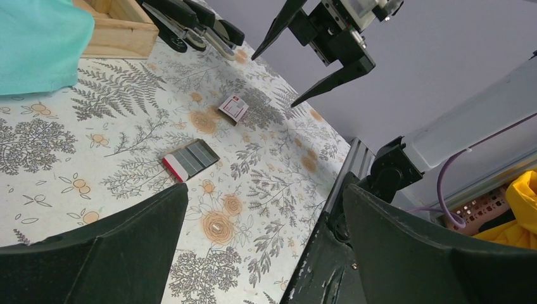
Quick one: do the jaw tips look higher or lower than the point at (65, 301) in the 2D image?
In the 2D image, the jaw tips appear higher than the point at (65, 301).
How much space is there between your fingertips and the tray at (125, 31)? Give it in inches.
Measured from the fingertips, the tray at (125, 31) is 13 inches away.
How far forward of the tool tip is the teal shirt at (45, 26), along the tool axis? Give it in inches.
The gripper's remaining advance to be level with the teal shirt at (45, 26) is 8 inches.
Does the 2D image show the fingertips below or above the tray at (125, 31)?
The fingertips appear below the tray at (125, 31) in the 2D image.
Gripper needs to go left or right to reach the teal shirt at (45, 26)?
To bring the tool in line with the teal shirt at (45, 26), nudge it left.
